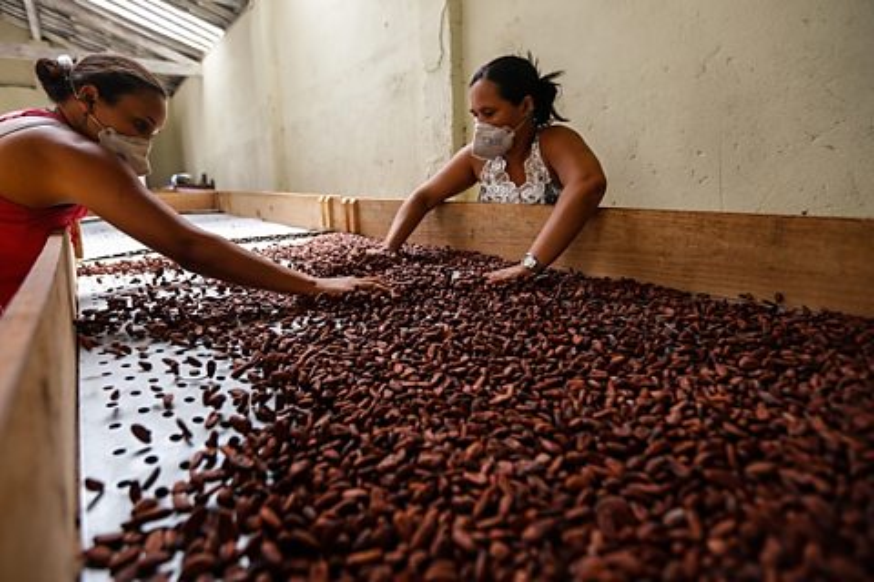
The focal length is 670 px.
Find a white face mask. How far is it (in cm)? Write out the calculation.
Position in the image: (126, 148)
Endpoints: (91, 117), (150, 166)
Apparent size = √((150 - 91)² + (166 - 117)²) = 77 px
Actual size ≈ 17.7 cm
Distance from the camera = focal length × actual size / apparent size = 670 × 17.7 / 77 = 154.0 cm
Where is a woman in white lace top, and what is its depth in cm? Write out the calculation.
Position in the image: (516, 162)
Endpoints: (492, 280), (534, 60)
Apparent size = √((534 - 492)² + (280 - 60)²) = 224 px
Actual size ≈ 60.1 cm
Distance from the camera = focal length × actual size / apparent size = 670 × 60.1 / 224 = 179.8 cm
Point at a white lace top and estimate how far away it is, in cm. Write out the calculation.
Position in the image: (512, 191)
Endpoints: (479, 182), (559, 186)
Apparent size = √((559 - 479)² + (186 - 182)²) = 80 px
Actual size ≈ 23.0 cm
Distance from the camera = focal length × actual size / apparent size = 670 × 23.0 / 80 = 192.6 cm
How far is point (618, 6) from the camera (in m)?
2.056
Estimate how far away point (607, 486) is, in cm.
82.9
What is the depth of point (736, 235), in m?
1.392
